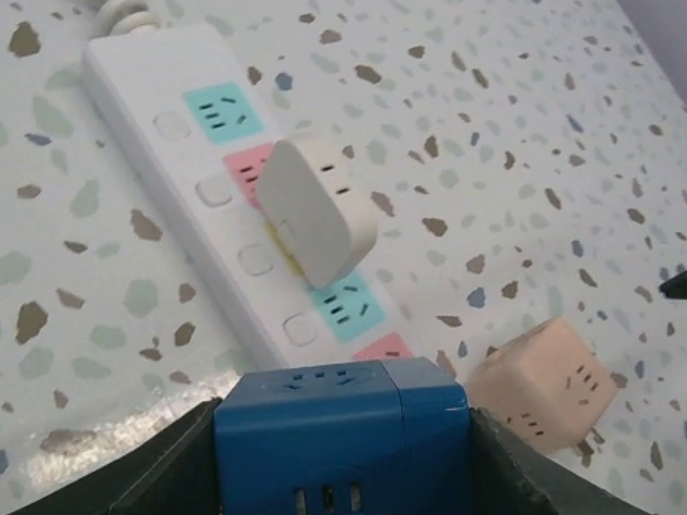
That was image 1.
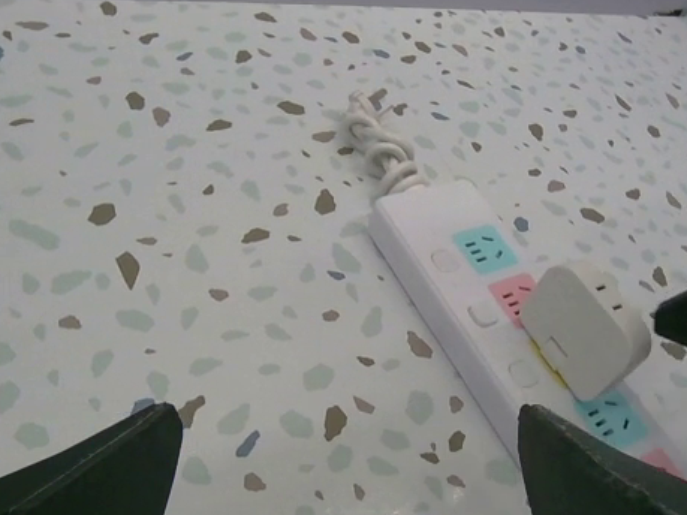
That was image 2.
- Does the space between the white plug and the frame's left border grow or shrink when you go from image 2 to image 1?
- Shrink.
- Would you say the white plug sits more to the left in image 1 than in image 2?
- Yes.
